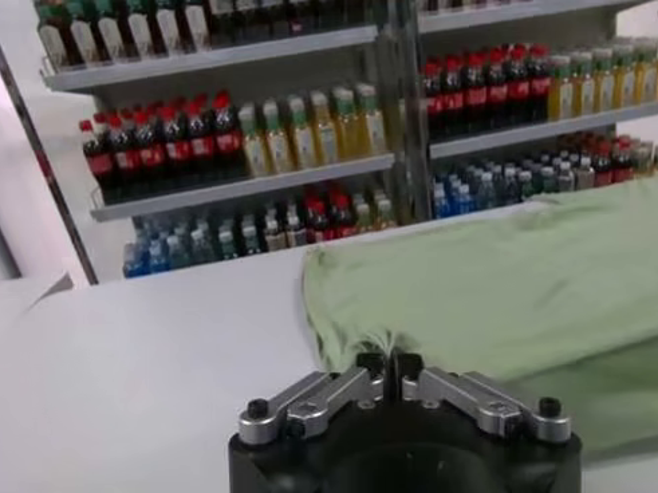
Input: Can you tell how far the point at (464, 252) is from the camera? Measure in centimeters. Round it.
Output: 45
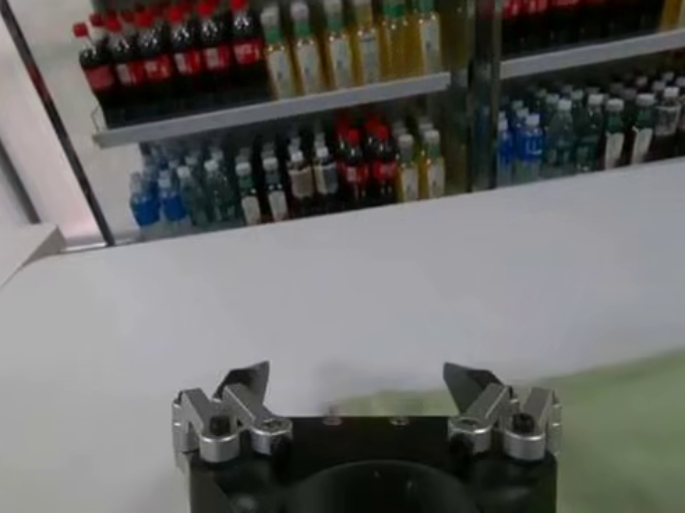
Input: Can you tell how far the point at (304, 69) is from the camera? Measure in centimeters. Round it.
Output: 111
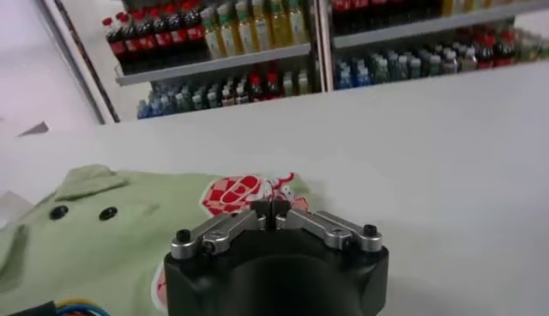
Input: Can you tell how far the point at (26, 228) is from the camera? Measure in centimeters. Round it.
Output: 29
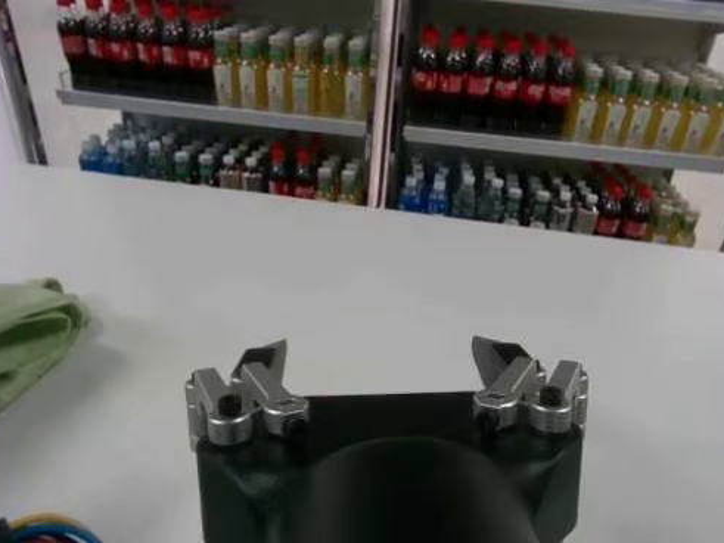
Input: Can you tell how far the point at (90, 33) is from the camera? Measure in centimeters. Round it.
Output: 137
